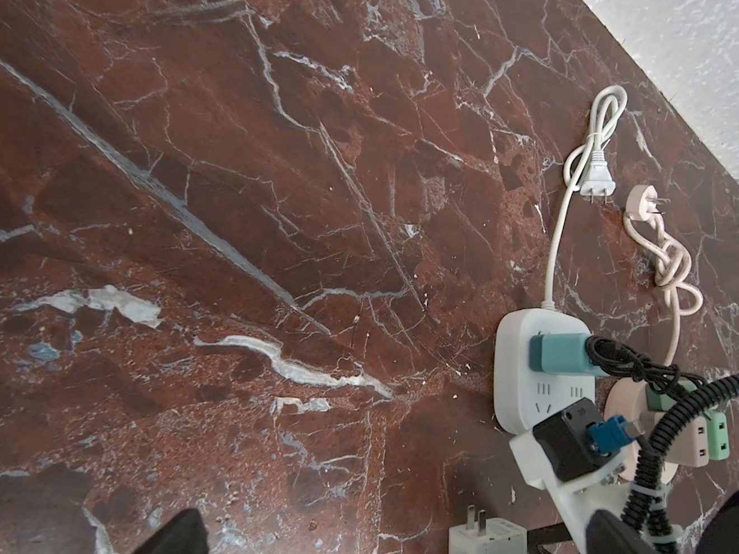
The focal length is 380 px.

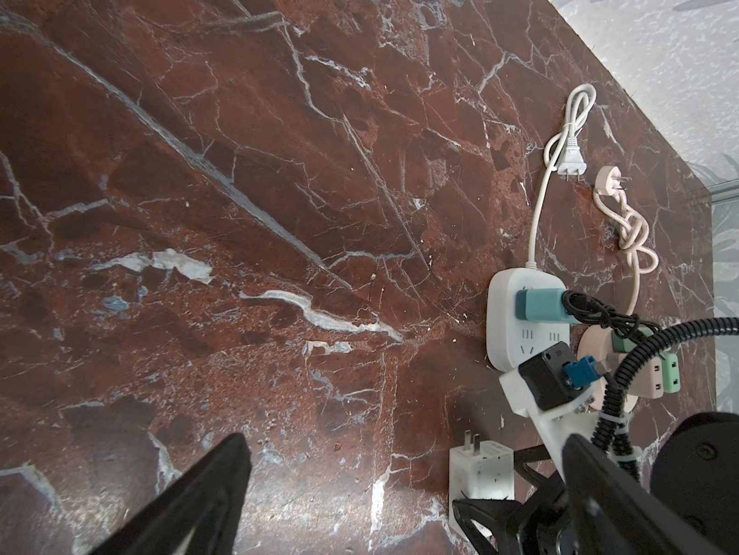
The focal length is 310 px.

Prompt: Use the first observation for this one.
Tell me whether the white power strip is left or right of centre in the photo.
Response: right

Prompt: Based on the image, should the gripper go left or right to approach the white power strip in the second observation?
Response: right

